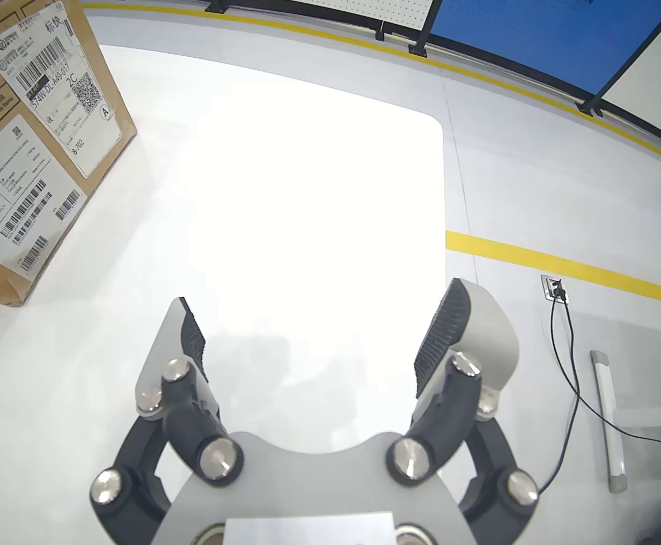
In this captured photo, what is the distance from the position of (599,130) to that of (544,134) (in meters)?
0.735

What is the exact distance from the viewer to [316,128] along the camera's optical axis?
1.180 feet

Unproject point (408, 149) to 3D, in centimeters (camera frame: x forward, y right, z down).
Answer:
(37.0, 11.1, -17.4)

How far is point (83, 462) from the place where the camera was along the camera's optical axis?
174 millimetres

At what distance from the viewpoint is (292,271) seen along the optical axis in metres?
0.261

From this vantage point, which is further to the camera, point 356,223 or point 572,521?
point 572,521

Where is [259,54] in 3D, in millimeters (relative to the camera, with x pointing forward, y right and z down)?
(1540, -445, -1349)

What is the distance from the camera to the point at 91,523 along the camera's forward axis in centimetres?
15.9

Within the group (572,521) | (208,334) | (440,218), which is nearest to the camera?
(208,334)

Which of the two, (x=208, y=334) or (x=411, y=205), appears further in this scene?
(x=411, y=205)

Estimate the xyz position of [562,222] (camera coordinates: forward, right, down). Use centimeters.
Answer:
(129.7, 120.6, -25.4)

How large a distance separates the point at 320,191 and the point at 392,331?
7.08 inches

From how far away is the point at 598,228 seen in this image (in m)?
1.338

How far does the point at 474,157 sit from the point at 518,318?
929mm

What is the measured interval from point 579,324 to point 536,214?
0.573 m

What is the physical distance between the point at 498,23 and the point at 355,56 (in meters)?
1.054

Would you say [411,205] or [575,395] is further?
[575,395]

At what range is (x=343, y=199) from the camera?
1.021 ft

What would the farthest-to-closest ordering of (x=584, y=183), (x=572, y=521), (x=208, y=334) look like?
(x=584, y=183) > (x=572, y=521) > (x=208, y=334)

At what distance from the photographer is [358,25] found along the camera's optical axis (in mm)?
1797

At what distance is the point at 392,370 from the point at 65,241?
1.103 feet

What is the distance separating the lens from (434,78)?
1741 millimetres

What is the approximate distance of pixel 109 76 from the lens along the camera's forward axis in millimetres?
248
